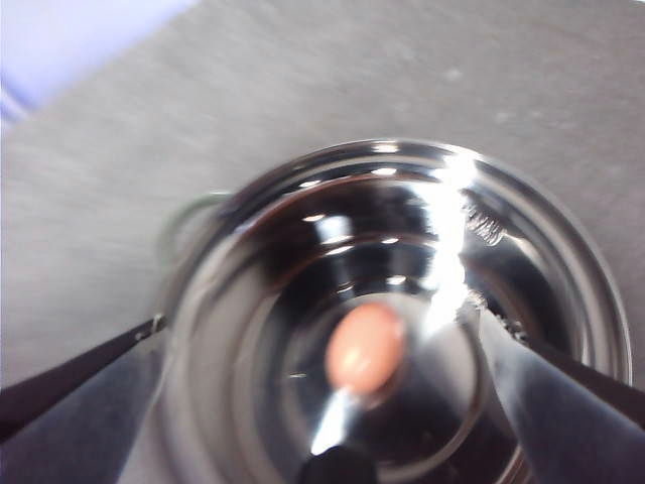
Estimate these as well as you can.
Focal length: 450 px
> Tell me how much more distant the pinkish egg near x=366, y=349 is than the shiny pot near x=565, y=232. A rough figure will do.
0.04 meters
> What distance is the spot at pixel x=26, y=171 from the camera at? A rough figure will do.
0.54 meters
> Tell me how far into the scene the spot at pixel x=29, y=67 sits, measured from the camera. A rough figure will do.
1.16 meters
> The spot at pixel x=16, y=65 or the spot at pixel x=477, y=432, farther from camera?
the spot at pixel x=16, y=65
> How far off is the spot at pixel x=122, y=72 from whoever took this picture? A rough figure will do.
0.62 meters
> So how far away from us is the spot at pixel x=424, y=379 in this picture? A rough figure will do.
0.31 meters
